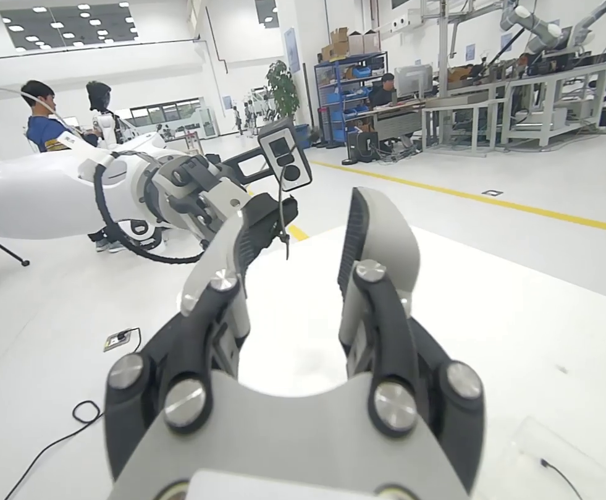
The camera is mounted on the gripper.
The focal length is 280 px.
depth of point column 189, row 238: 8.6 feet
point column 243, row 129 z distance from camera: 20.9 feet
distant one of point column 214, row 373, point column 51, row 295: Point column 51, row 295
